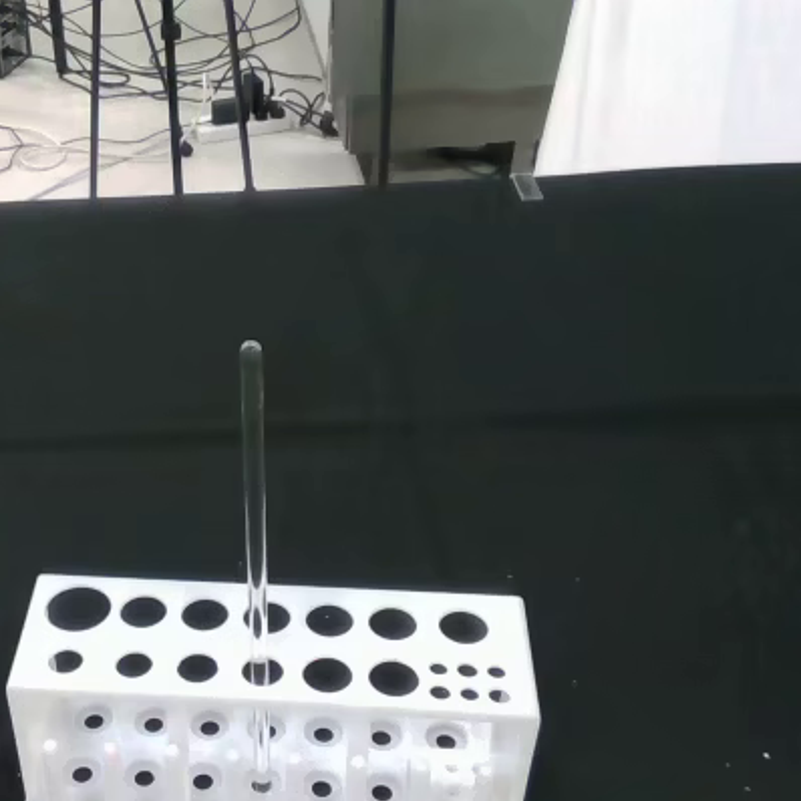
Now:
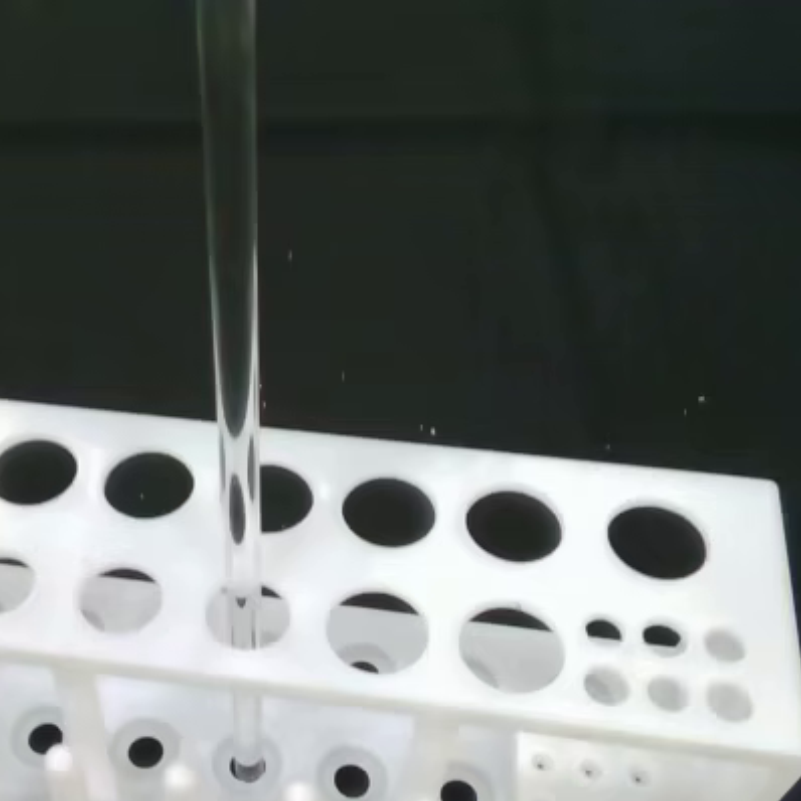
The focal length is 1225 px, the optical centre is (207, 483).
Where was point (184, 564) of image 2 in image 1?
[228, 650]
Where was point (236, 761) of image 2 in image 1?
[255, 782]
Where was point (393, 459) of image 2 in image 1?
[330, 596]
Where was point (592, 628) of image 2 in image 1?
[433, 668]
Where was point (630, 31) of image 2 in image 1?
[460, 364]
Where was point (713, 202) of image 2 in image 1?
[514, 464]
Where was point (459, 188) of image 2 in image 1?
[361, 462]
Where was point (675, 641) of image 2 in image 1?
[473, 671]
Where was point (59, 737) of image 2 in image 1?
[151, 778]
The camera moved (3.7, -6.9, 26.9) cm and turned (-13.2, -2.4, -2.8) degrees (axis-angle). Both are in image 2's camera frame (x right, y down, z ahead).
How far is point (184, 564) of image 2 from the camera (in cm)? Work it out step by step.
In image 1: (228, 650)
Lens distortion: small
With the camera's turn undone = (228, 650) rotated by (13.2, 2.4, 2.8) degrees = (278, 369)
Shift in y = 369 - 564 = -195 px
Pixels from centre = 369 - 483 = -114 px
Depth = (focal length * move down - pixels from centre * move ahead) / shift = (1225 * (-6.9) - (-114) * 26.9) / (-195) = (-8452.5 - (-3066.6)) / (-195) = -5385.9 / (-195) = 27.6 cm
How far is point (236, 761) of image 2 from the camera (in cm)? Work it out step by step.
In image 1: (255, 782)
Lens distortion: small
With the camera's turn undone = (255, 782) rotated by (13.2, 2.4, 2.8) degrees = (297, 498)
Shift in y = 498 - 761 = -263 px
Pixels from centre = 498 - 483 = 15 px
Depth = (focal length * move down - pixels from centre * move ahead) / shift = (1225 * (-6.9) - 15 * 26.9) / (-263) = (-8452.5 - 403.5) / (-263) = -8856 / (-263) = 33.7 cm
